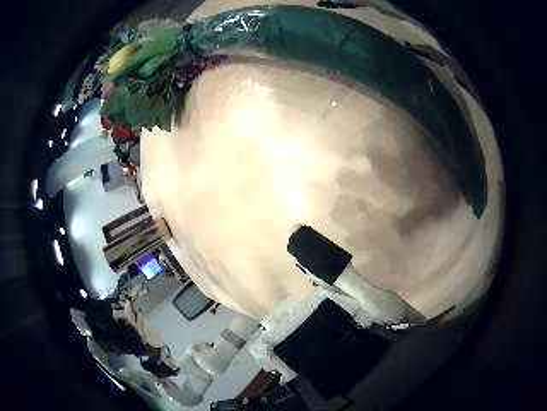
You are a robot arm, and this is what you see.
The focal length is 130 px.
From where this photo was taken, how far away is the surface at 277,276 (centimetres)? Around 18 centimetres.
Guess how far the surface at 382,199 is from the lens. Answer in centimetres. Around 8 centimetres.
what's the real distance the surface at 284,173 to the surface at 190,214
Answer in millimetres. Around 237 millimetres.
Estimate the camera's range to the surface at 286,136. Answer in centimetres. Around 10 centimetres.
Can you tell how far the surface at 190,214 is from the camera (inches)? Around 10 inches.
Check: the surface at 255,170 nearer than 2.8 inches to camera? No.
